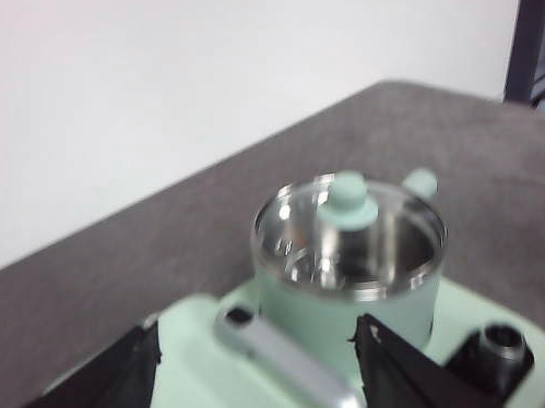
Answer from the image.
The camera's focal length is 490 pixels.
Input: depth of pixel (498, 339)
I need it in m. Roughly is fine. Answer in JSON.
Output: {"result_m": 0.40}
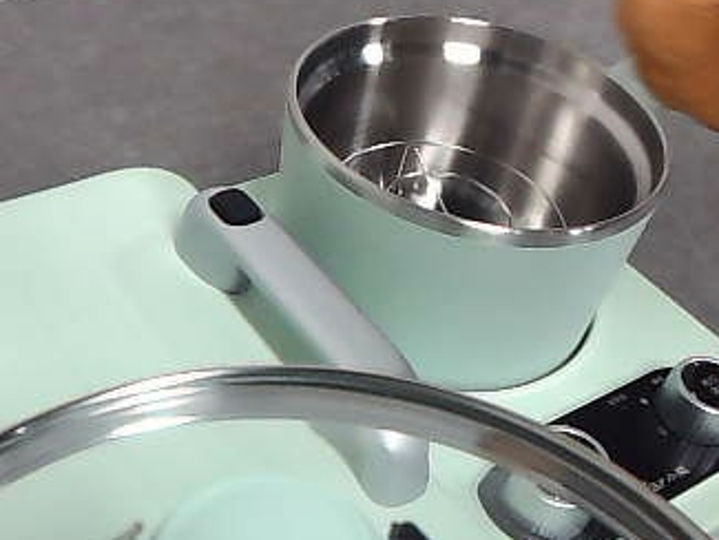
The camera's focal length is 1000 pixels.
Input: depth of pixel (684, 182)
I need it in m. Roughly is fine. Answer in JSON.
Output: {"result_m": 0.67}
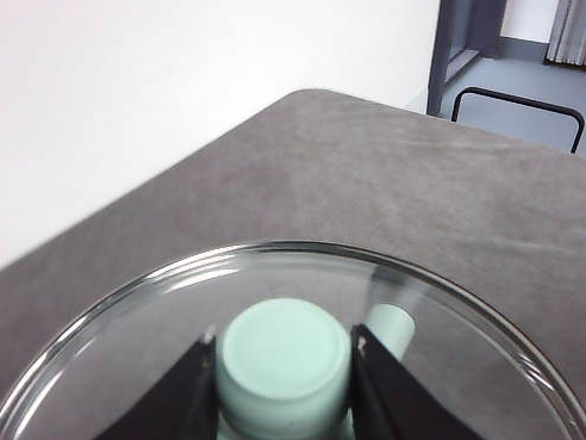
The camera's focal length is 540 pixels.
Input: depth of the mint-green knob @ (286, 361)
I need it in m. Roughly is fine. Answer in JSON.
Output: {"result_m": 0.11}
